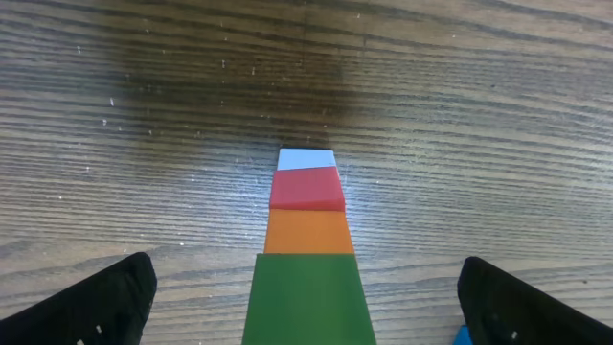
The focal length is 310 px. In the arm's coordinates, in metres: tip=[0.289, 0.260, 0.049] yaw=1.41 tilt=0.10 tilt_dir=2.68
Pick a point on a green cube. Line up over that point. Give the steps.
Green cube: pixel (306, 297)
Going straight down, the gripper lands at: (303, 185)
Error right in the picture ≈ -0.001 m
Error up in the picture ≈ 0.011 m (as if seen from straight overhead; perspective puts the point's pixel below the landing spot)
Picture right, in the arm's axes = (cos(yaw), sin(yaw)) = (cos(1.41), sin(1.41)) = (0.160, 0.987)
Picture up, in the arm's axes = (-sin(yaw), cos(yaw)) = (-0.987, 0.160)
Move = error right × picture right + error up × picture up = -0.001 × (0.160, 0.987) + 0.011 × (-0.987, 0.160) = (-0.011, 0.001) m
New position = tip + move = (0.289, 0.260) + (-0.011, 0.001) = (0.278, 0.261) m
Distance to move = √((-0.011)² + 0.001²) = 0.011 m
Already lined up (within 0.02 m)? 0.011 < 0.02, so yes
